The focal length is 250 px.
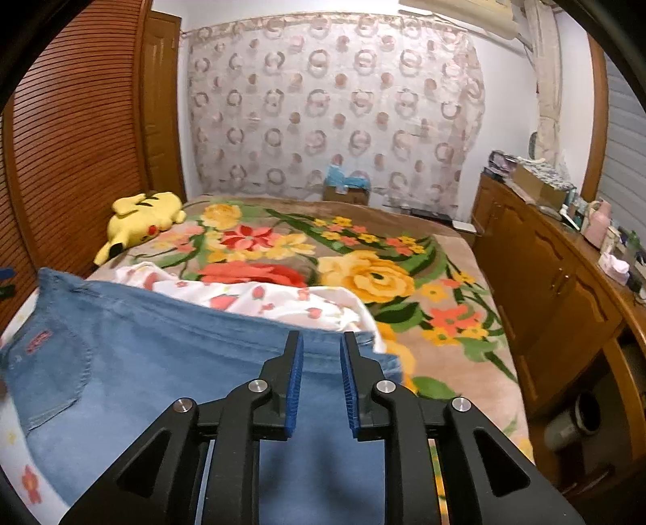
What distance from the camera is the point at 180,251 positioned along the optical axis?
835mm

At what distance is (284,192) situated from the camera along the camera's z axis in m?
1.954

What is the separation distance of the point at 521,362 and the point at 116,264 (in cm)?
187.0

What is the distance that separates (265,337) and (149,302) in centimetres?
14.4

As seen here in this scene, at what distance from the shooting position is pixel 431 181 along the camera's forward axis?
1642 millimetres

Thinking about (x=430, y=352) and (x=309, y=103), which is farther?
(x=309, y=103)

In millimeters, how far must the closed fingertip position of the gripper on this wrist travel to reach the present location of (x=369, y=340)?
116

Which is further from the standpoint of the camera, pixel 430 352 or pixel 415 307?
pixel 415 307

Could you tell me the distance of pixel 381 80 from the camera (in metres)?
1.309

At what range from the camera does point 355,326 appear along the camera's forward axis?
1.755 feet

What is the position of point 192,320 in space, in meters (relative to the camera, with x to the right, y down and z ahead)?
(-0.128, 0.041, 0.230)

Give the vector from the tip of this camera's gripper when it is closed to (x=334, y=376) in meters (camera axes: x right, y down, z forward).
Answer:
(0.012, 0.046, 0.073)

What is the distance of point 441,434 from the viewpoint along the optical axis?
0.064 meters

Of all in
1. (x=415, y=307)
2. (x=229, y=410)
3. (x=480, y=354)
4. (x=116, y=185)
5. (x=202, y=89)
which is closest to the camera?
(x=229, y=410)

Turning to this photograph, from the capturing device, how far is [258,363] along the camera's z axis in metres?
0.208

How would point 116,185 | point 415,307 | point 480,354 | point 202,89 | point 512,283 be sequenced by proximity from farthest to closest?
1. point 202,89
2. point 512,283
3. point 116,185
4. point 415,307
5. point 480,354

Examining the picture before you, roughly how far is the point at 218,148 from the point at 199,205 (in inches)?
38.80

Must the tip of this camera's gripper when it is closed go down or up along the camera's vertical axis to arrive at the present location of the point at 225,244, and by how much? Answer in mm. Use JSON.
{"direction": "up", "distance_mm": 169}

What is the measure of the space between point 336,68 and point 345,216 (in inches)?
47.57

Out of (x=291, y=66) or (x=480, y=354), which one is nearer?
(x=480, y=354)

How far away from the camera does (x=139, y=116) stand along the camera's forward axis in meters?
0.788

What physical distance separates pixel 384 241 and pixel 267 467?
0.946m

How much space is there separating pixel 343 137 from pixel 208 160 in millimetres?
1159

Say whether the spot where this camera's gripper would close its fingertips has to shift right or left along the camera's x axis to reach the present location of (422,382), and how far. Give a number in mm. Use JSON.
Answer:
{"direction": "right", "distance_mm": 226}

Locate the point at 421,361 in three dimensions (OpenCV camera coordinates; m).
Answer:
(0.239, 0.191, 0.530)

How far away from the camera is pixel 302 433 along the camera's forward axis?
157 mm

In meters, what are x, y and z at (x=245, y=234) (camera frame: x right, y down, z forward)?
(-0.296, -0.183, 0.978)
